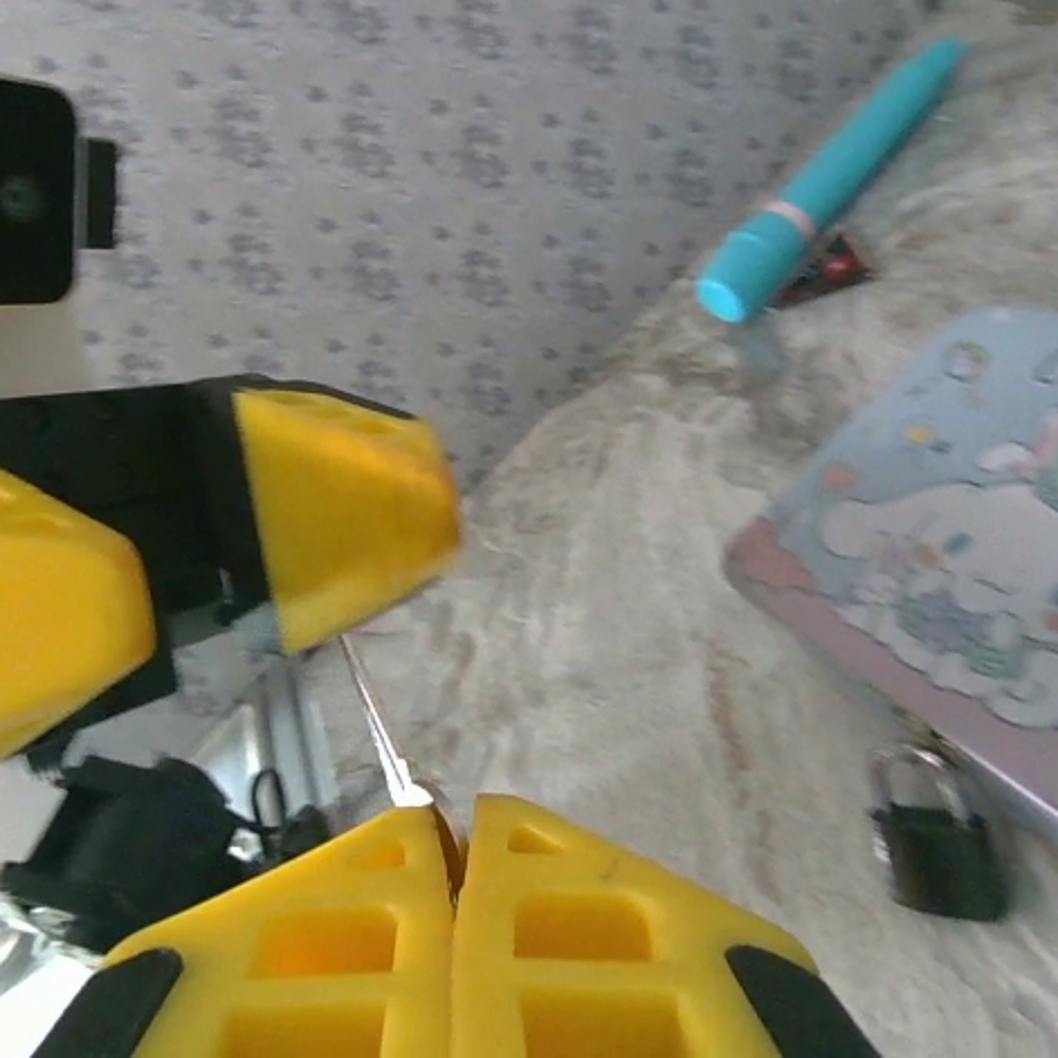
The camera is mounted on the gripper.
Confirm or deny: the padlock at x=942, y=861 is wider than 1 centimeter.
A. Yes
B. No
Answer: A. Yes
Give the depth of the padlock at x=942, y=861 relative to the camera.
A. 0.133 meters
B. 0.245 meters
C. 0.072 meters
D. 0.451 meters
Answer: B. 0.245 meters
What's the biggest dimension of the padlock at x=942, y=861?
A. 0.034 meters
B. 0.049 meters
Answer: B. 0.049 meters
